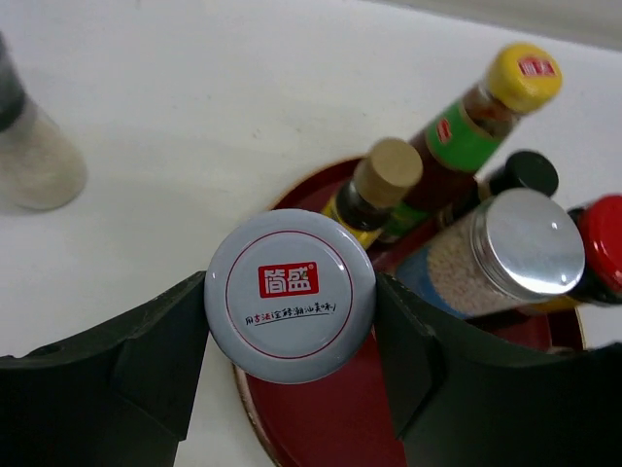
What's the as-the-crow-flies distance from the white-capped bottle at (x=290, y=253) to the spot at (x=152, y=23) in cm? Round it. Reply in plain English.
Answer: Approximately 36 cm.
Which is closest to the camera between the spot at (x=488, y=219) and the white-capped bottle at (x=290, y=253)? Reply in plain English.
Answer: The white-capped bottle at (x=290, y=253) is in front.
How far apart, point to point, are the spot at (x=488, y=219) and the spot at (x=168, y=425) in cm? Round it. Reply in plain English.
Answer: It's about 17 cm.
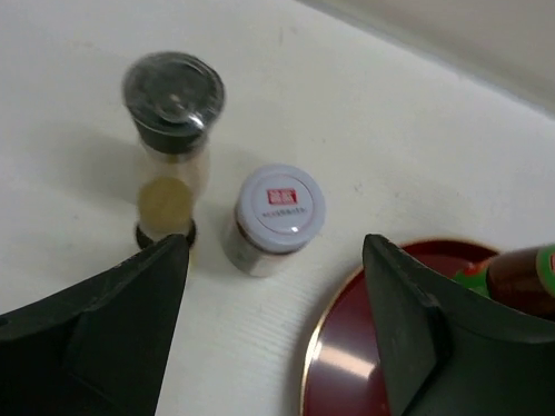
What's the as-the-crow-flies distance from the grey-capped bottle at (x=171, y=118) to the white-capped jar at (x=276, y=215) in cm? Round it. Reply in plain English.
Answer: Approximately 9 cm.
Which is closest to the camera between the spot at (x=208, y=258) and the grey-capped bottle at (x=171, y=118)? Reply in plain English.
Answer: The grey-capped bottle at (x=171, y=118) is in front.
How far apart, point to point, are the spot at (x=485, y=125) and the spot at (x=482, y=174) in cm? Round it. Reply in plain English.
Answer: It's about 7 cm.
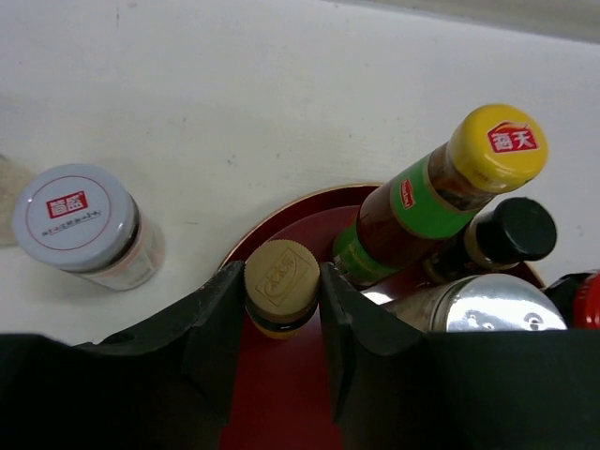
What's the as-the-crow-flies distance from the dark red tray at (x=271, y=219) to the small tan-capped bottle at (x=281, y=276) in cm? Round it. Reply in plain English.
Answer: Approximately 15 cm.
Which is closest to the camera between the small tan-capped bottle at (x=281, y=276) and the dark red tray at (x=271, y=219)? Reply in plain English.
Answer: The small tan-capped bottle is in front.
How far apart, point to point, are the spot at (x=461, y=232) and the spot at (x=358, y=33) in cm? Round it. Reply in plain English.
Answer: It's about 26 cm.
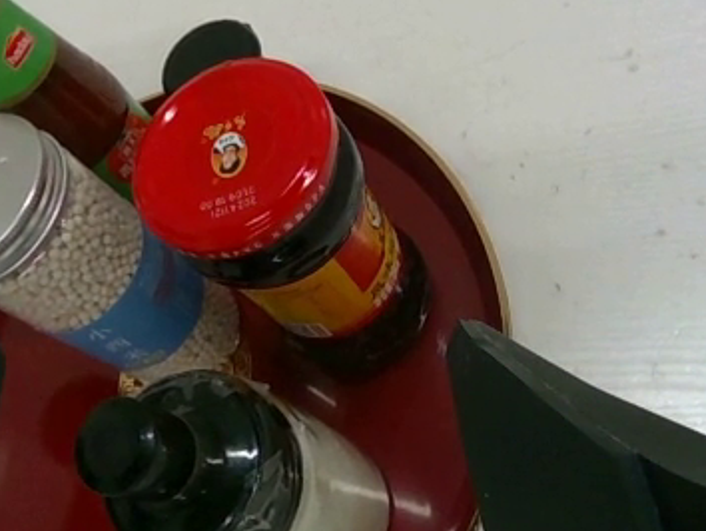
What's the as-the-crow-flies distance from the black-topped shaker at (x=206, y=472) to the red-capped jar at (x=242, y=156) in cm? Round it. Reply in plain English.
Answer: Approximately 9 cm.
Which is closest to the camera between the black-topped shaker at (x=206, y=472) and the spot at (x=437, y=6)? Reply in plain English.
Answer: The black-topped shaker at (x=206, y=472) is in front.
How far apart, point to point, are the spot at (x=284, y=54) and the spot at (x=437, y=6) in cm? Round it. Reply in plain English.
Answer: It's about 8 cm.
